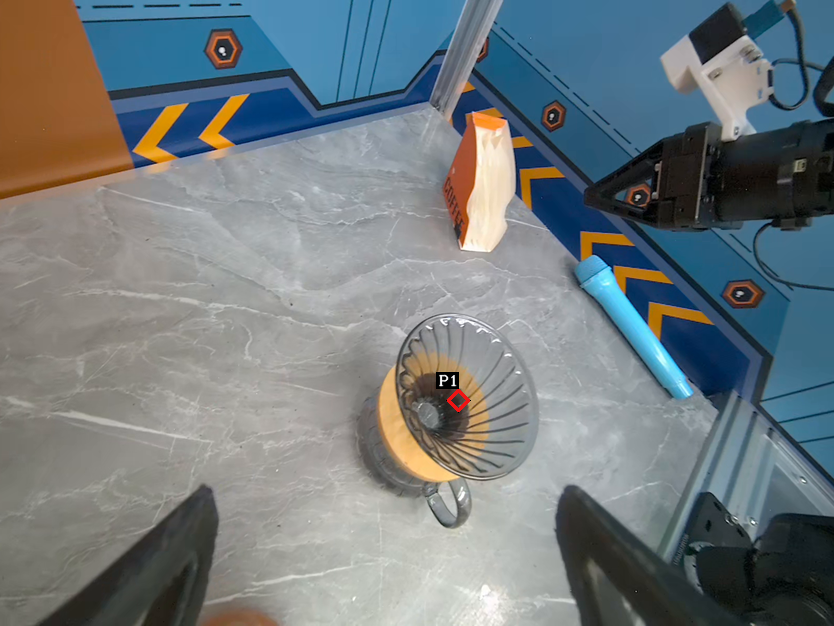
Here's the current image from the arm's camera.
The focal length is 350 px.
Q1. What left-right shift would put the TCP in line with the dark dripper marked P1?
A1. 62mm to the right

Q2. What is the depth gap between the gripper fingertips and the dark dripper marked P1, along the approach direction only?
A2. 171mm

